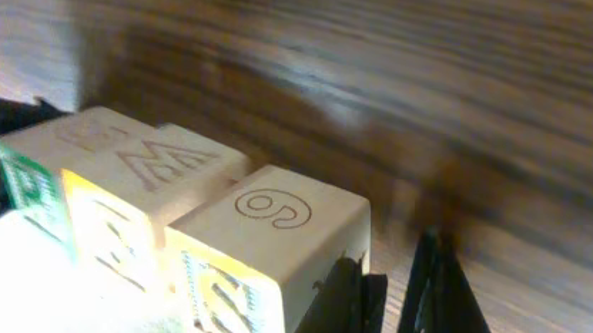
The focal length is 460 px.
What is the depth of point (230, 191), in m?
0.101
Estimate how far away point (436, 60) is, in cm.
8.3
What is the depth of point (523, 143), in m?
0.080
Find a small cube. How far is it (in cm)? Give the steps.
Position in the image: (42, 150)
Opposite edges: (21, 210), (93, 108)
Apparent size = √((93 - 21)² + (210 - 108)²) = 125 px
True size ≈ 3.3 cm
Depth = focal length × true size / apparent size = 460 × 3.3 / 125 = 12.1 cm
